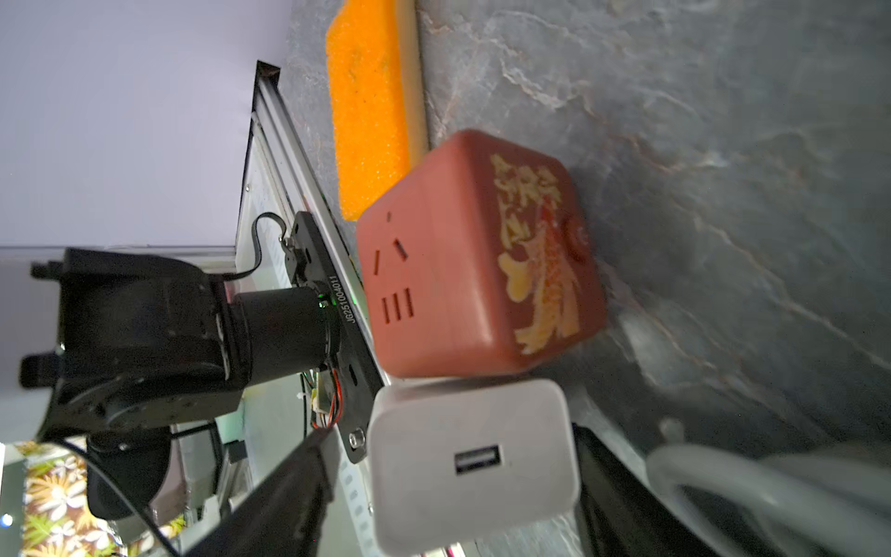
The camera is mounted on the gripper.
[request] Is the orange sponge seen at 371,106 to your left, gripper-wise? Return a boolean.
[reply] True
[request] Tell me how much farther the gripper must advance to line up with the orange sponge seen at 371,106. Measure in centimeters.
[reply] 11.7 centimeters
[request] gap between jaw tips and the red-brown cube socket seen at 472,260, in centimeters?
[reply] 5.9 centimeters
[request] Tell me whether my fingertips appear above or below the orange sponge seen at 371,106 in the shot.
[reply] Below
